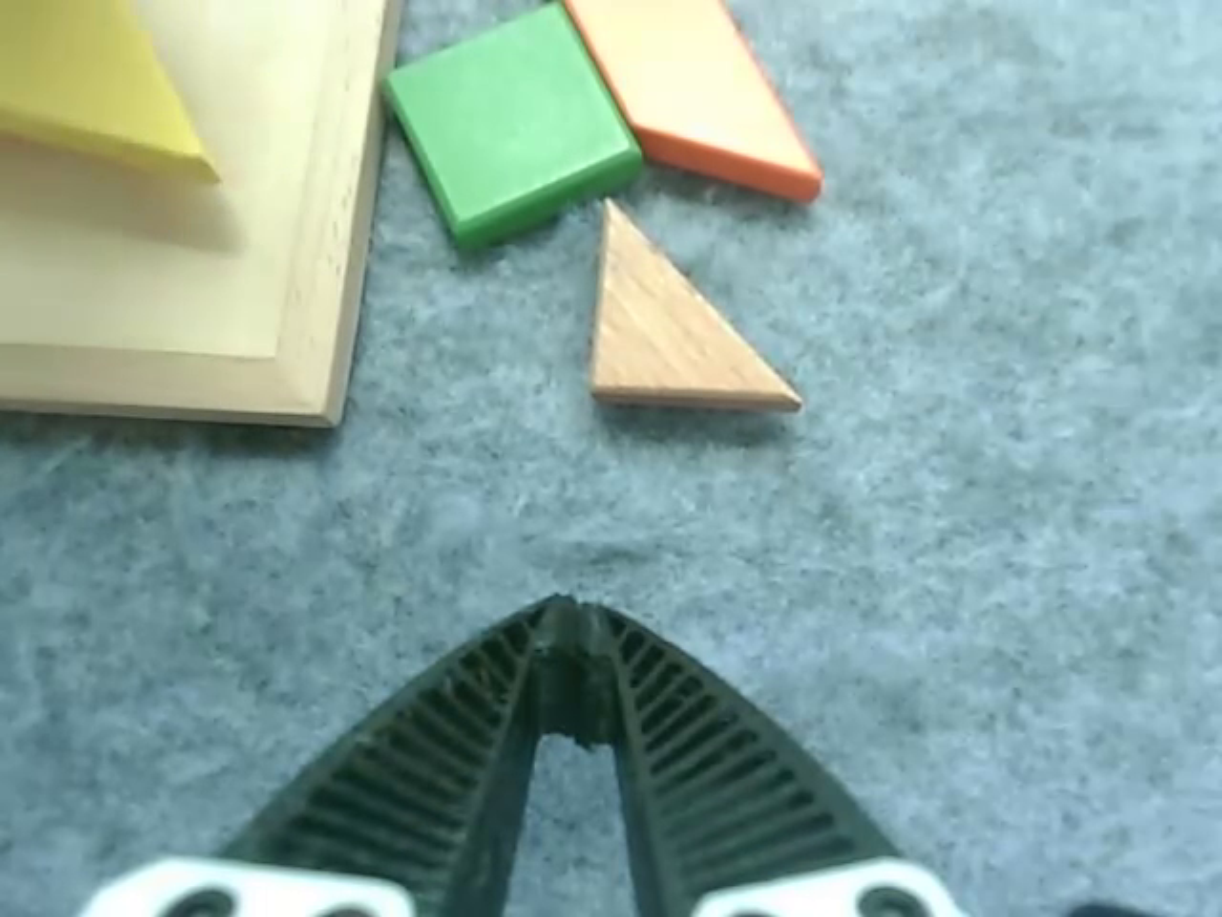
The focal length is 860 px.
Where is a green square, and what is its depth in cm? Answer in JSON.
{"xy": [512, 119], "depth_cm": 15.3}
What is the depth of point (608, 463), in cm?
14.9
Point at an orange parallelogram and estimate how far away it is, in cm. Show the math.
Position in the image: (688, 86)
Edge pixels: (635, 132), (755, 62)
Apparent size = sqrt((755 - 635)**2 + (132 - 62)**2) = 139 px
Actual size ~ 2.6 cm
Depth = focal length * actual size / apparent size = 860 * 2.6 / 139 = 16.1 cm
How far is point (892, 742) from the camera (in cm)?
14.0
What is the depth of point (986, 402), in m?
0.151
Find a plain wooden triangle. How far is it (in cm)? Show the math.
Position in the image: (657, 325)
Edge pixels: (603, 400), (706, 300)
Apparent size = sqrt((706 - 603)**2 + (400 - 300)**2) = 144 px
Actual size ~ 2.4 cm
Depth = focal length * actual size / apparent size = 860 * 2.4 / 144 = 14.3 cm
